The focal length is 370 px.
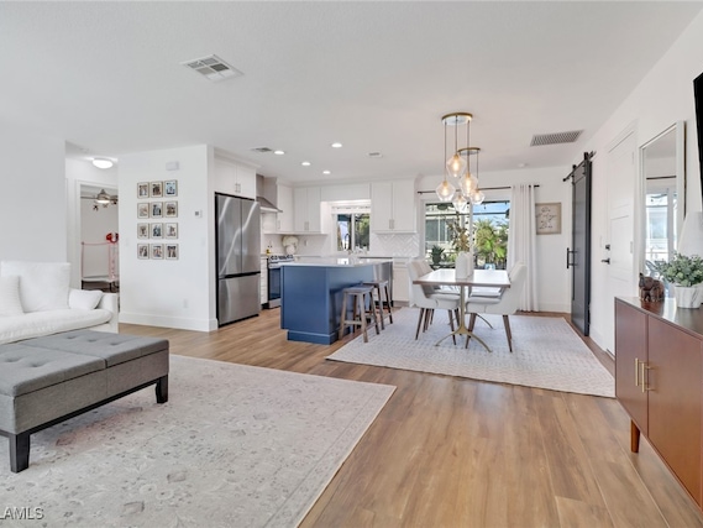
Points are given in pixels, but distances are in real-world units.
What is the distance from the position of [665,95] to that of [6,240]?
6.42 meters

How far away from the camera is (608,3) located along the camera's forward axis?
1.98 metres

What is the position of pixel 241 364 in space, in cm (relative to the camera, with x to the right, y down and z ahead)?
(-105, 96, 351)

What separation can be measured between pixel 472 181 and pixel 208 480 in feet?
12.5

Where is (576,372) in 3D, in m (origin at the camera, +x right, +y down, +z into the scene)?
(1.96, 0.95, 3.19)

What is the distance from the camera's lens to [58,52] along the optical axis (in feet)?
8.22

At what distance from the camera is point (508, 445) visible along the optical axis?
80.3 inches

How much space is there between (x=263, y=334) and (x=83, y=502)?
318 cm

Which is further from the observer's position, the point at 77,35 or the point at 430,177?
the point at 430,177

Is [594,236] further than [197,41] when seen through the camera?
Yes

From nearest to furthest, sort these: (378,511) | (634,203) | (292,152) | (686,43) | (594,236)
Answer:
1. (378,511)
2. (686,43)
3. (634,203)
4. (594,236)
5. (292,152)

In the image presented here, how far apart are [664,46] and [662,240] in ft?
4.27

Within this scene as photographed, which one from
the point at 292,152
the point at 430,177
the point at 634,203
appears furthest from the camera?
the point at 430,177

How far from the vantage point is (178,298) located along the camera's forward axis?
5149mm

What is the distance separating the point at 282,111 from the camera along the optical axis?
363 cm

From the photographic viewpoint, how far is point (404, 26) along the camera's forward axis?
218 centimetres

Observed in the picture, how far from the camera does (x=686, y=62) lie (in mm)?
2218

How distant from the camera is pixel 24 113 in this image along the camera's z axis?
3692 mm

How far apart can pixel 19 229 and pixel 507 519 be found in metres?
5.54

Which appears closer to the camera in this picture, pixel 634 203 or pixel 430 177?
pixel 634 203

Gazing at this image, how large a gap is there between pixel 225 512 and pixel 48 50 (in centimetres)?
305

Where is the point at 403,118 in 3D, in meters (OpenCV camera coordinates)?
(0.53, -1.50, 3.76)

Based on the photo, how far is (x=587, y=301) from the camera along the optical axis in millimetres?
4439
